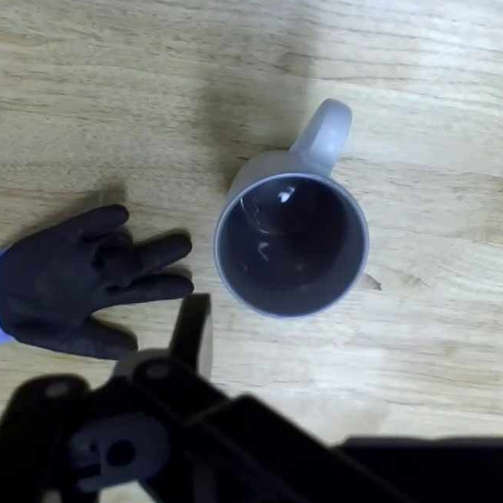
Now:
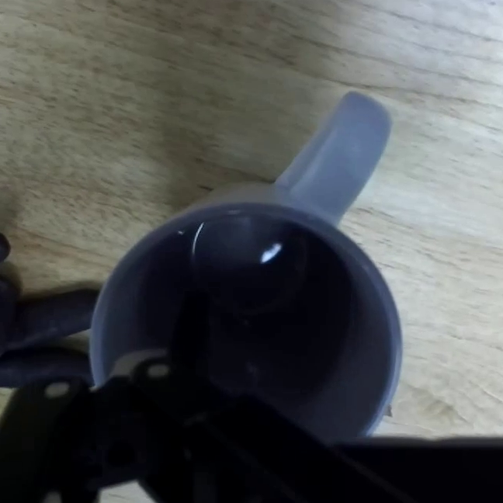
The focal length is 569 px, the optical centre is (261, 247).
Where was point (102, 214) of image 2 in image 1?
[179, 184]
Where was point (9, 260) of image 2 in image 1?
[127, 222]
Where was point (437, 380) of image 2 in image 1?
[408, 262]
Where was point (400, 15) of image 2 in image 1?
[354, 29]
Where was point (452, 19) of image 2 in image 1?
[388, 27]
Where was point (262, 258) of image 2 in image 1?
[283, 198]
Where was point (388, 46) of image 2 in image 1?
[349, 51]
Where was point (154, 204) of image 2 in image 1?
[211, 173]
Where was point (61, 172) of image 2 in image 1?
[149, 161]
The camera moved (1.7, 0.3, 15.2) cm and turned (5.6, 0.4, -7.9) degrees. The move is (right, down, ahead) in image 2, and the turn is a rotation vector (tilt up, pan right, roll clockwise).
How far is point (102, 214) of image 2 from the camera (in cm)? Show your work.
In image 1: (179, 184)
Lens distortion: small
Corrected for the turn = (179, 184) rotated by (-5.6, -0.4, 7.9) degrees = (181, 229)
Parallax in x = 181 − 102 = 79 px
Pixels from centre = 181 − 261 = -80 px
Depth = (focal length × move right − pixels from centre × move ahead) / parallax = (569 × 1.7 − (-80) × 15.2) / 79 = (967.3 − (-1216)) / 79 = 2183.3 / 79 = 27.6 cm
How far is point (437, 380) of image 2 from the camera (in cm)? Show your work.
In image 1: (408, 262)
Lens distortion: small
Corrected for the turn = (408, 262) rotated by (-5.6, -0.4, 7.9) degrees = (398, 338)
Parallax in y = 338 − 380 = -42 px
Pixels from centre = 338 − 247 = 91 px
Depth = (focal length × move down − pixels from centre × move ahead) / parallax = (569 × 0.3 − 91 × 15.2) / (-42) = (170.7 − 1383.2) / (-42) = -1212.5 / (-42) = 28.9 cm
